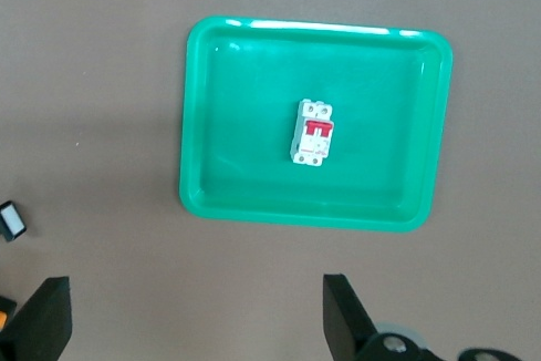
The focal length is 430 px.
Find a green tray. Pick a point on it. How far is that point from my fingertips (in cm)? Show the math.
Where the fingertips would meet: pixel (196, 282), depth ~ 16.4 cm
Green tray: pixel (383, 78), depth ~ 56.0 cm
Forward = object depth - fingertip depth = 56.0 - 16.4 = 39.6 cm
Right of the fingertips ~ 21.8 cm
Down from the fingertips ~ -12.4 cm
Distance = sqrt(forward**2 + right**2 + down**2) = sqrt(39.6**2 + 21.8**2 + (-12.4)**2) = 46.9 cm
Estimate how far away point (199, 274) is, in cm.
61.1
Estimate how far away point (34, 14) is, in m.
0.563
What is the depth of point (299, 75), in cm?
56.5
